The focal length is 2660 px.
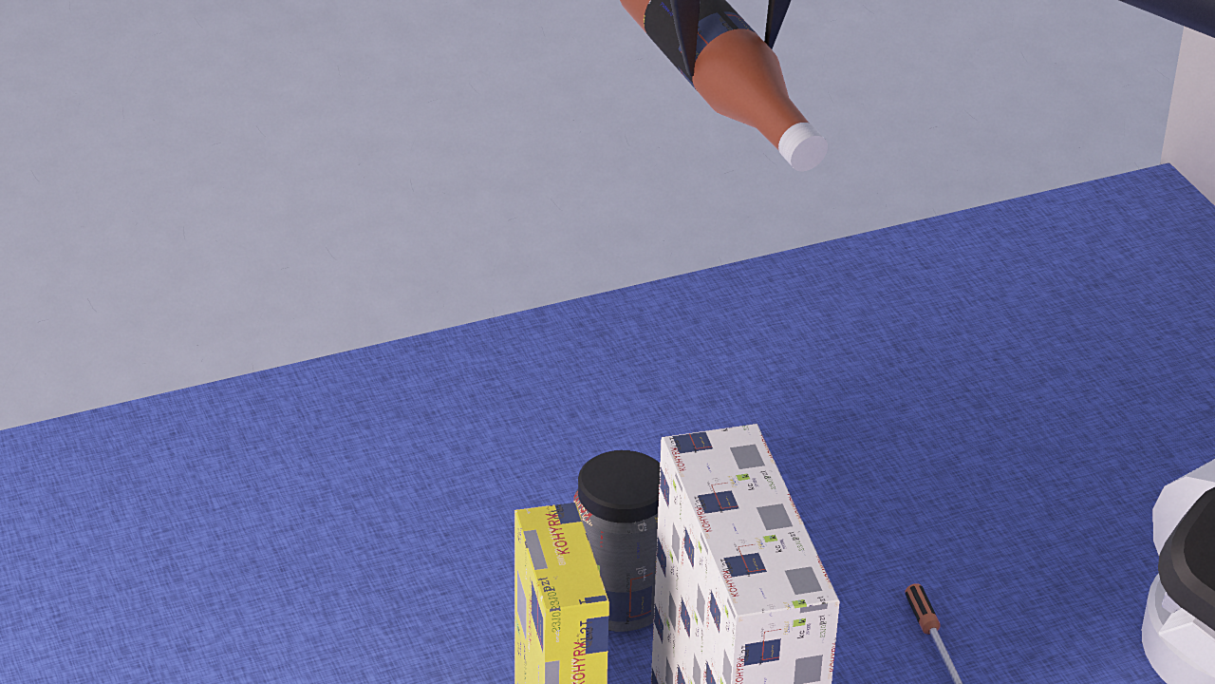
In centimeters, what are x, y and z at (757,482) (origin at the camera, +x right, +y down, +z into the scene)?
(8.5, 7.9, 150.4)

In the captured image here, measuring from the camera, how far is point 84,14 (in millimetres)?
3972

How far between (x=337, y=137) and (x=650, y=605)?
211.8cm

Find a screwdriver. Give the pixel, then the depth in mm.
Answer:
[929,624], 1698 mm

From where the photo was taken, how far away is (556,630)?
1500 millimetres

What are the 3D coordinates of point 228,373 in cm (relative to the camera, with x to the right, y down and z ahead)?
(-46.8, 3.9, 328.5)

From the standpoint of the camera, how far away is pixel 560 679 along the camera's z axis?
5.000 ft

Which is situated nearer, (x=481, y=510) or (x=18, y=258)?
(x=481, y=510)

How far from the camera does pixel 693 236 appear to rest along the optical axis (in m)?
3.543

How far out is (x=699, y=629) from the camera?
4.940 feet

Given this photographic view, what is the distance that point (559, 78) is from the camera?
385.5cm

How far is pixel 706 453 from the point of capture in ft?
4.999

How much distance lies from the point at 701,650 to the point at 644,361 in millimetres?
454

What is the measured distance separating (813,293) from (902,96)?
1881mm

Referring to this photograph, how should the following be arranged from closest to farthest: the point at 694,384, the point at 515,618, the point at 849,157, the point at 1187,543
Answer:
the point at 1187,543, the point at 515,618, the point at 694,384, the point at 849,157

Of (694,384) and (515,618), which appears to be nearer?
(515,618)

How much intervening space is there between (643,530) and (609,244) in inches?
74.52

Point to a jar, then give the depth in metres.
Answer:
[623,531], 1.645 metres

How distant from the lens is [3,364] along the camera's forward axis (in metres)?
3.290
